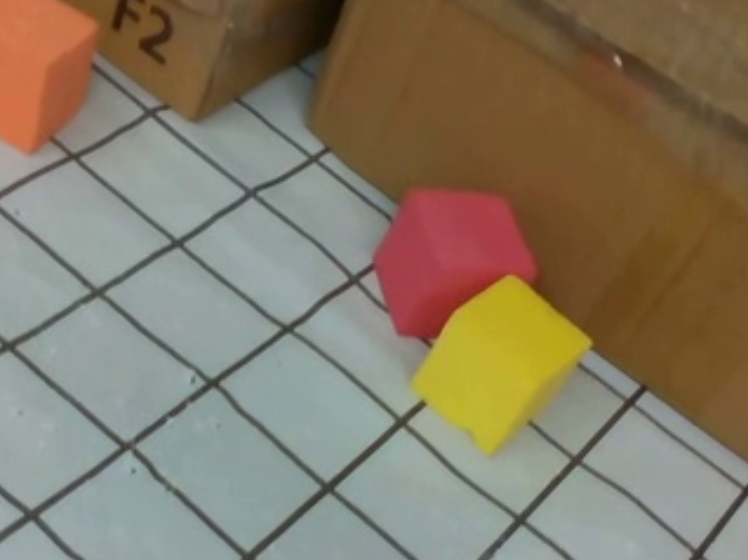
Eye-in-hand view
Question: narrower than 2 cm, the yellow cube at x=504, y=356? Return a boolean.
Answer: False

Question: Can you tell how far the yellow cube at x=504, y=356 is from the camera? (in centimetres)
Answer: It's 42.4 cm away.

